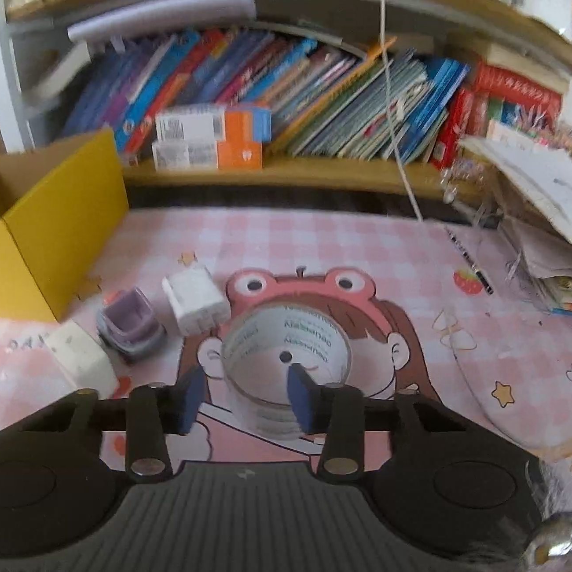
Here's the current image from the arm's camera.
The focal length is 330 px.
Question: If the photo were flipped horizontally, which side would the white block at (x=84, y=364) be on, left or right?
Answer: right

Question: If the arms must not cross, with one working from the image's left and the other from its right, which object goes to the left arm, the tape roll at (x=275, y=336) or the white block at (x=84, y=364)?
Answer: the white block

